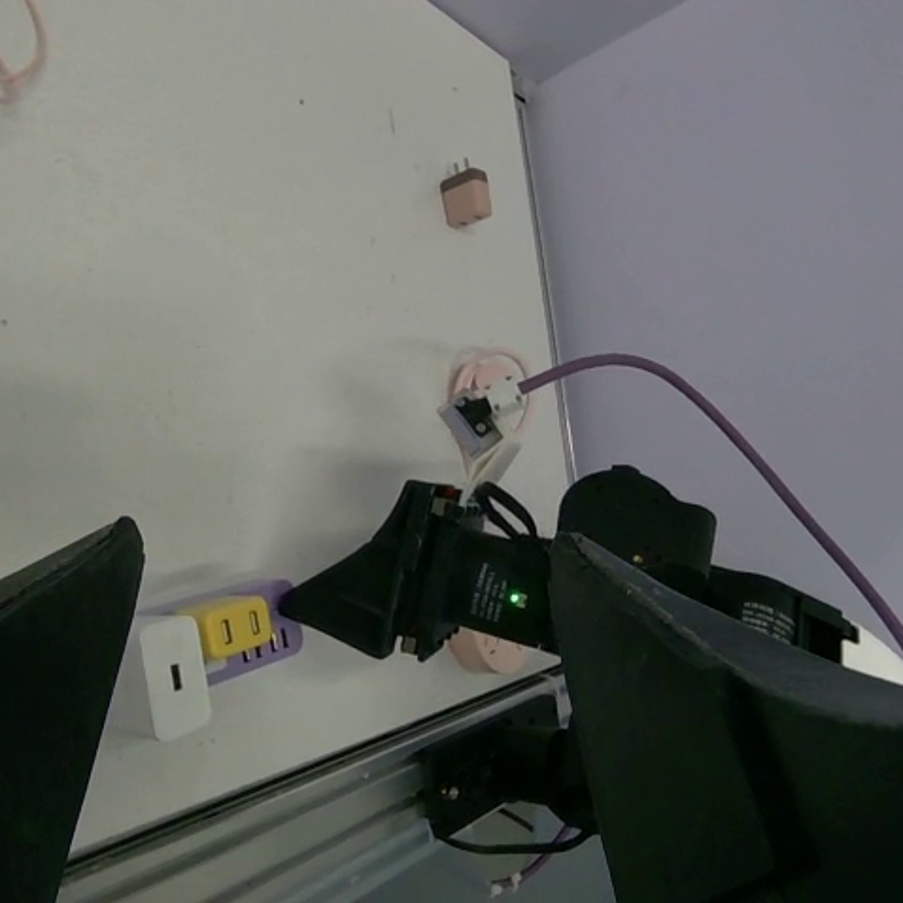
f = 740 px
Which side should I shove the yellow plug adapter from, left or right, so it slides out of the frame across the more distant side edge?
a. left
b. right
a. left
If an object at the centre and the yellow plug adapter were listed from left to right, would the yellow plug adapter be listed before or after the centre object?
a. after
b. before
b. before
